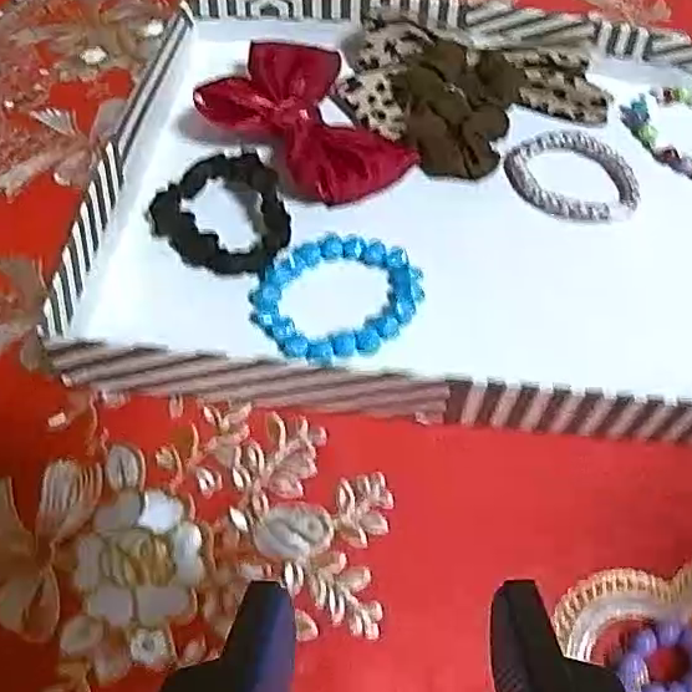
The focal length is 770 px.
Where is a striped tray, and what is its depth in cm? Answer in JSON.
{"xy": [128, 320], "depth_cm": 29.3}
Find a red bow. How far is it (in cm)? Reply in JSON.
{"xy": [329, 163], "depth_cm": 32.2}
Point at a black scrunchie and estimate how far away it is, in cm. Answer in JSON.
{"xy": [197, 247], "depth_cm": 30.3}
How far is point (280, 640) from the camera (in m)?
0.109
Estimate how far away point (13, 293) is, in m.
0.299
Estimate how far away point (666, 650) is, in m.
0.242
